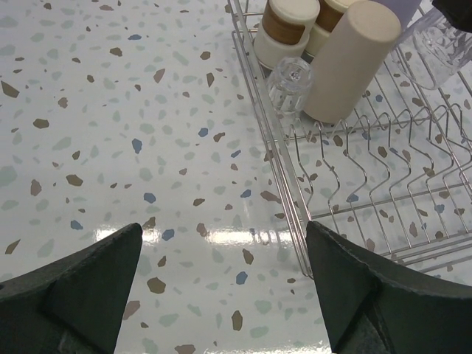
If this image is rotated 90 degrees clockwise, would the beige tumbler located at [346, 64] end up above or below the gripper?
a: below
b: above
a

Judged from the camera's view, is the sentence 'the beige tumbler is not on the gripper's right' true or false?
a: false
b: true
a

